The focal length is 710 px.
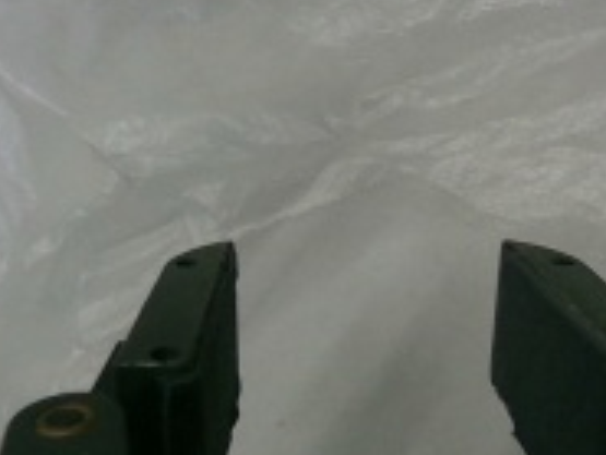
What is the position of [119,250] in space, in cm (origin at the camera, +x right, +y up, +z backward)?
(-4.4, -0.6, -17.1)

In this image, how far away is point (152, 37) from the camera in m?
0.192

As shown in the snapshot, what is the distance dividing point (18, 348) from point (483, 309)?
4.25 inches

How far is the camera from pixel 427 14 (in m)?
0.175

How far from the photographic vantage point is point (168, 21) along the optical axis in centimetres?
19.3

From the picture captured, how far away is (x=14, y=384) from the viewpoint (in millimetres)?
165

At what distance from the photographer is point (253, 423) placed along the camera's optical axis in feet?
0.488

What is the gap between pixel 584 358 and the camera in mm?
77

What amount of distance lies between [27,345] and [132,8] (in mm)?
95

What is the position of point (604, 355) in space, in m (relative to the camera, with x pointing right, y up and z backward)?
(0.031, -0.013, -0.073)

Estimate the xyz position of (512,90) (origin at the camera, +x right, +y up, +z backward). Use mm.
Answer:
(48, 31, -162)

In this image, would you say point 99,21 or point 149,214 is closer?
point 149,214

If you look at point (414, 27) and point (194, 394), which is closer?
point (194, 394)

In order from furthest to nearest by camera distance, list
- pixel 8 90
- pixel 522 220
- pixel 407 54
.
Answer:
pixel 8 90 → pixel 407 54 → pixel 522 220

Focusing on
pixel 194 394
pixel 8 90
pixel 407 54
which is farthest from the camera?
pixel 8 90

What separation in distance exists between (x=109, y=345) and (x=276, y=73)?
0.077m

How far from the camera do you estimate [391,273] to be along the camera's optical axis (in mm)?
153

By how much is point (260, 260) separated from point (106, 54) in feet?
0.250

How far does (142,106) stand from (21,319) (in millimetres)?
61

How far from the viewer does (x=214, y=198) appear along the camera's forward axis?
0.171 metres

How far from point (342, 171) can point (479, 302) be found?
0.044 meters

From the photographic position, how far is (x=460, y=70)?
0.167 metres

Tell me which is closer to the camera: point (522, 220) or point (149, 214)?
point (522, 220)
